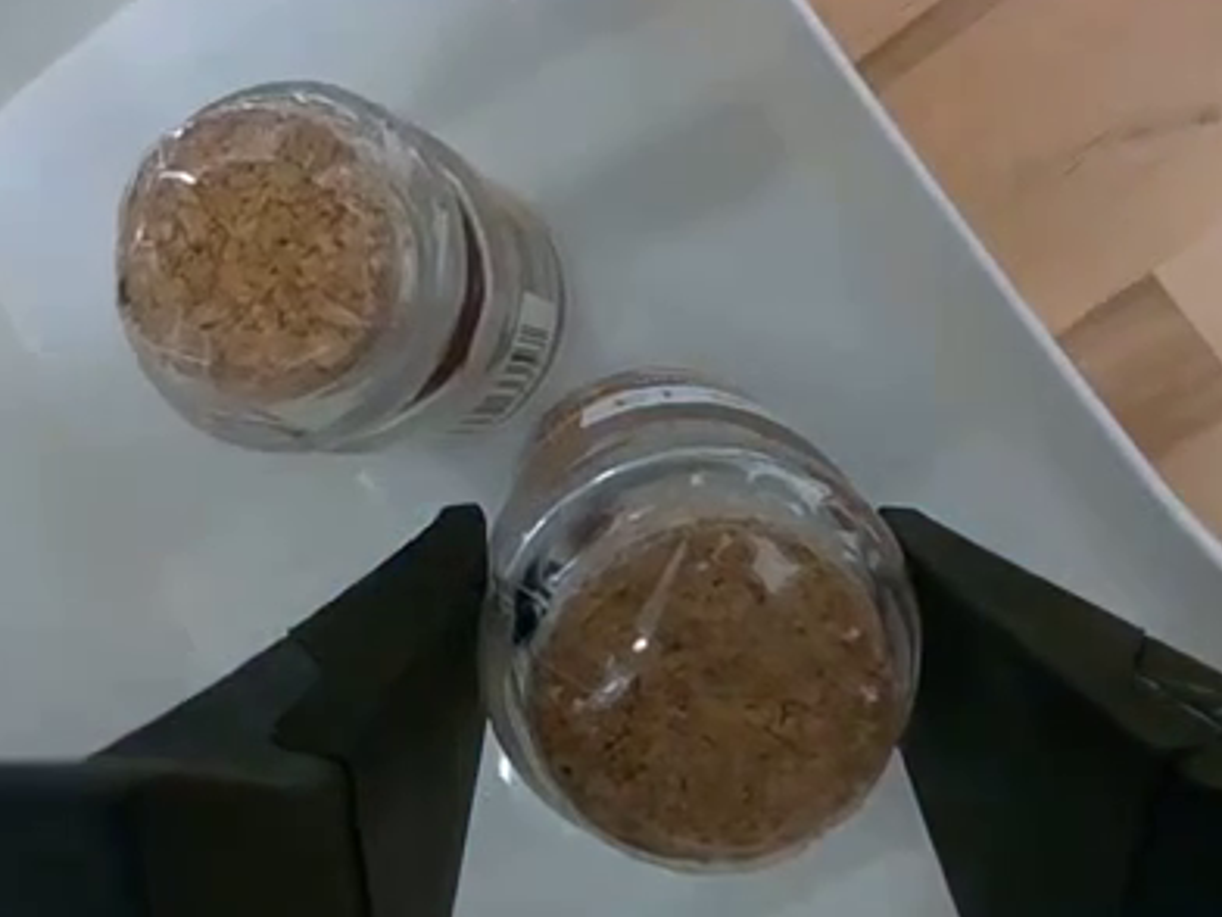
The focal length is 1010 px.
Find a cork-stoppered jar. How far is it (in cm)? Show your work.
Location: (341, 282)
Edge pixels: (339, 88), (339, 450)
Size in the image = 450 − 88 = 362 px
Physical size ≈ 3.8 cm
Distance = focal length × physical size ÷ size in the image = 1010 × 3.8 ÷ 362 = 10.6 cm
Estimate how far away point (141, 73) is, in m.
0.172
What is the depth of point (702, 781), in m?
0.084
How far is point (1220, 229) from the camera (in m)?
0.144
